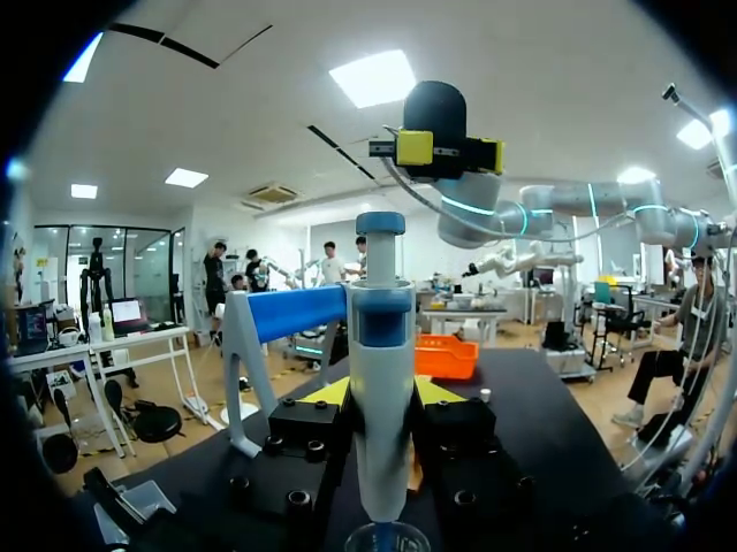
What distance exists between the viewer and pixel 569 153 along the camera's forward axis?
2.12 m

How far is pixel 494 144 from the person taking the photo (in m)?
0.20

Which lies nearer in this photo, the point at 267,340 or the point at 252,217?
the point at 267,340

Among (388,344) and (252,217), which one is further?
(252,217)

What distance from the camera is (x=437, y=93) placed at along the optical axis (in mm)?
186

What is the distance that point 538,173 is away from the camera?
2979 millimetres

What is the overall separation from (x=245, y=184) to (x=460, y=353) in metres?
4.03

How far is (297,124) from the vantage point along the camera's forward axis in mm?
2006

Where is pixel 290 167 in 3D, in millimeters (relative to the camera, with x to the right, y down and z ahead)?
(-1261, -1708, 2985)

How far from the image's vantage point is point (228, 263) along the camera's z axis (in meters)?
4.37

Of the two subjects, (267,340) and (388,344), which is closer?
(388,344)

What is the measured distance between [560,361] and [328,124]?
3.26 m

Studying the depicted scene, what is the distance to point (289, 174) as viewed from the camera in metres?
3.21

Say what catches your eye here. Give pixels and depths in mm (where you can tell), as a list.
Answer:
- pipette (380, 334): 92 mm
- beaker (388, 538)

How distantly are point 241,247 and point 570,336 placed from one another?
5.92m

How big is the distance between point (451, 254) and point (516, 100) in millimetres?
3859

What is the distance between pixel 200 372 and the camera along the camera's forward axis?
221.3 centimetres

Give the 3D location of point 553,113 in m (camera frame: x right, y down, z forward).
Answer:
(1.714, -1.737, 1.478)
